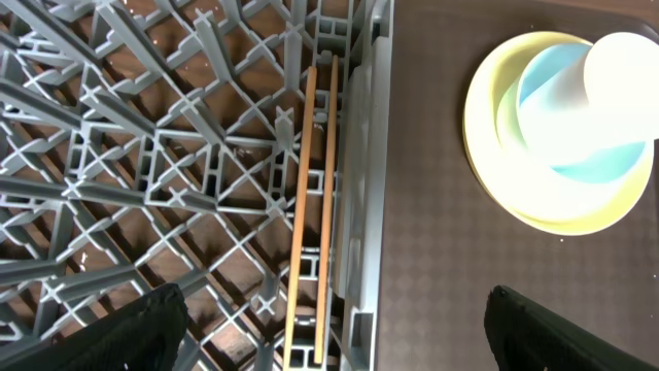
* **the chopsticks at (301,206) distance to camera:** 25.9 cm
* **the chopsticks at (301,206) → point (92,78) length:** 19.2 cm
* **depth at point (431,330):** 27.7 cm
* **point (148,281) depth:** 25.5 cm
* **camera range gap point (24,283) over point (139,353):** 16.2 cm
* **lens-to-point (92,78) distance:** 25.9 cm
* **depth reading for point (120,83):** 25.2 cm
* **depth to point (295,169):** 27.3 cm
